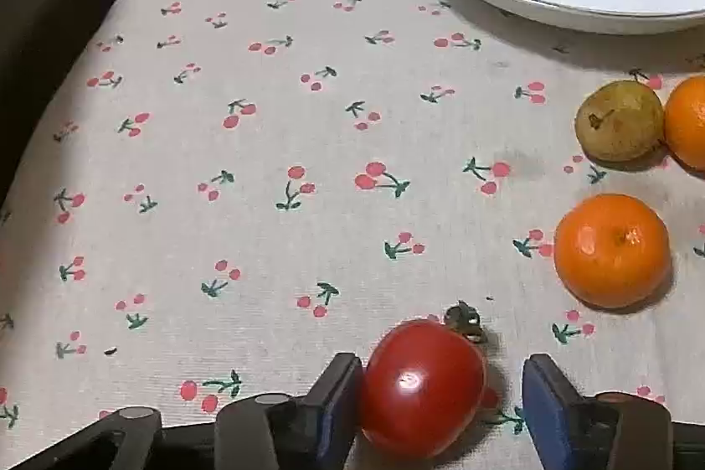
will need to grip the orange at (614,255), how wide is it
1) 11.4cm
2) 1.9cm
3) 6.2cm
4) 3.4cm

4

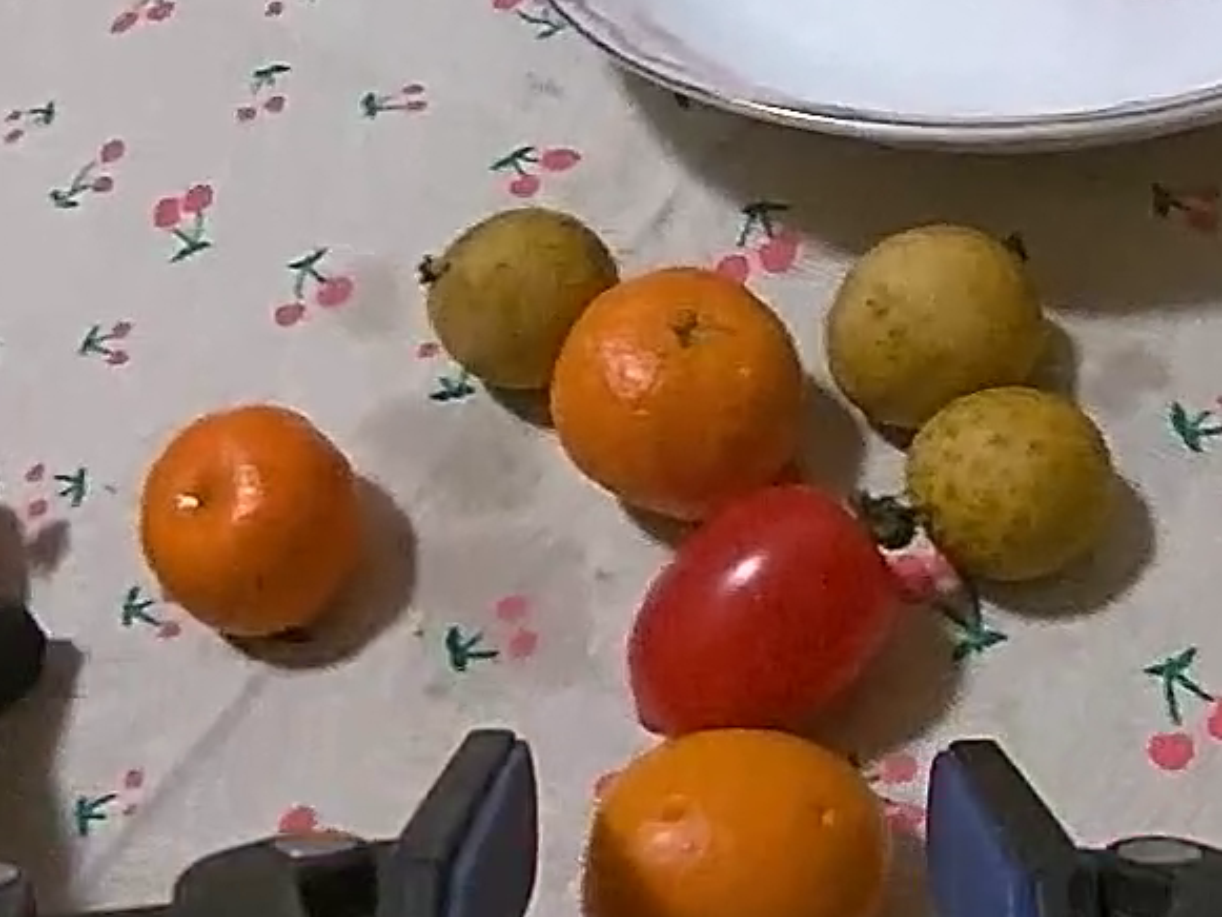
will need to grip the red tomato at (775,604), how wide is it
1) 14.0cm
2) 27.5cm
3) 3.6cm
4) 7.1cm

3

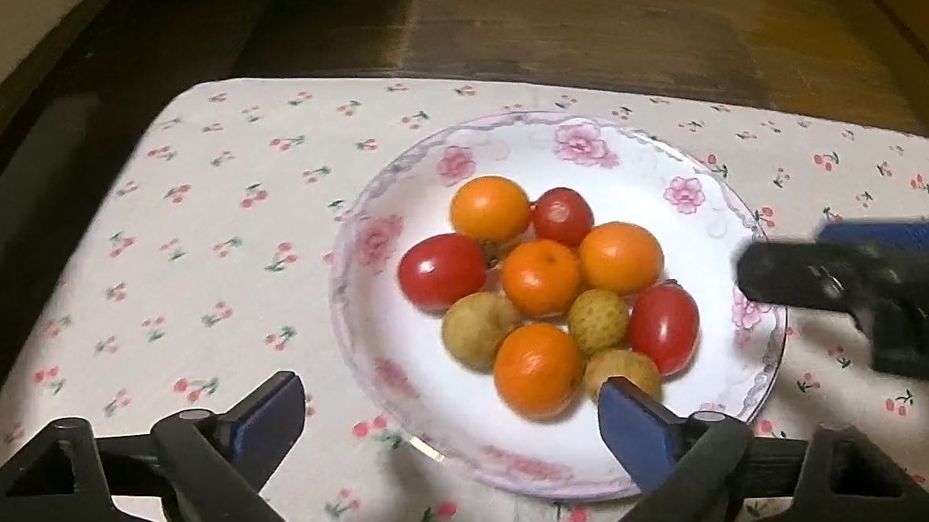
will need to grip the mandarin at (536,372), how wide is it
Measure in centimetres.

3.1cm

